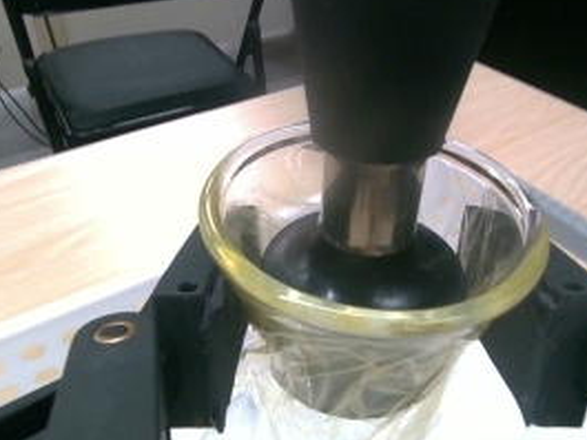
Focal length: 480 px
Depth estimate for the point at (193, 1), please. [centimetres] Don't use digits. One hundred forty-six centimetres
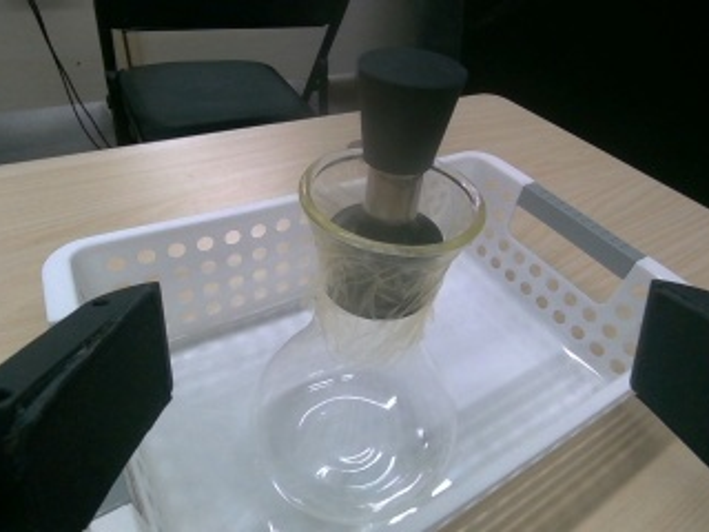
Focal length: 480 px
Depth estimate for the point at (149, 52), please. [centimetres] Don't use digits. One hundred thirty-eight centimetres
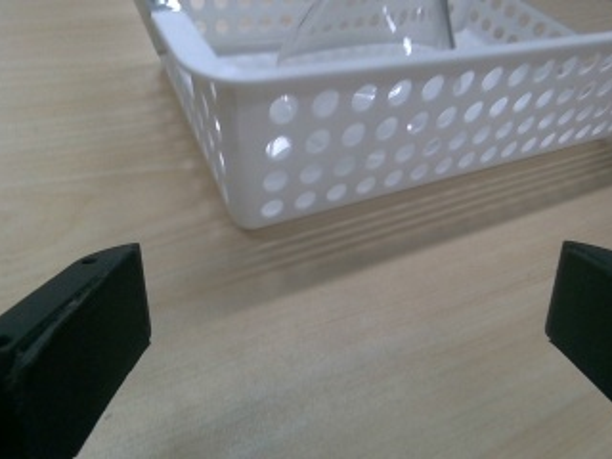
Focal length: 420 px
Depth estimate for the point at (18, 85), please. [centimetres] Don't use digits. Twenty-two centimetres
